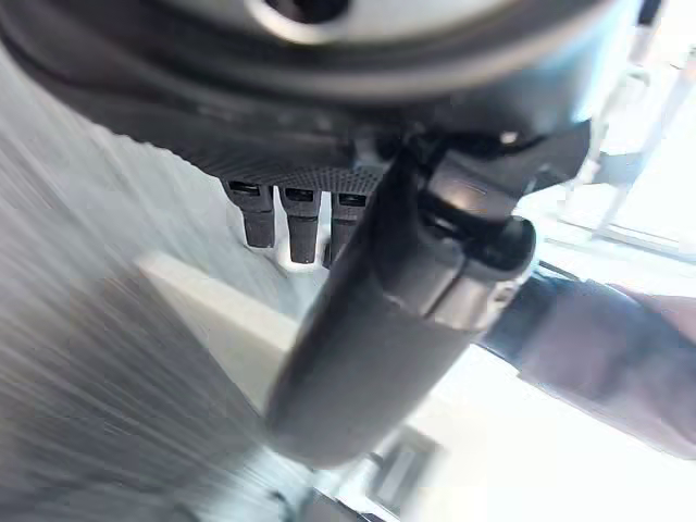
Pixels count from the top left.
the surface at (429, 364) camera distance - 6.2 centimeters
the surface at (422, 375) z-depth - 6.4 centimeters
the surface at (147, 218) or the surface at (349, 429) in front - The surface at (349, 429)
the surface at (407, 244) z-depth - 5.6 centimeters
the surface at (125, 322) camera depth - 77.7 centimeters
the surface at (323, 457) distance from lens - 8.8 centimeters
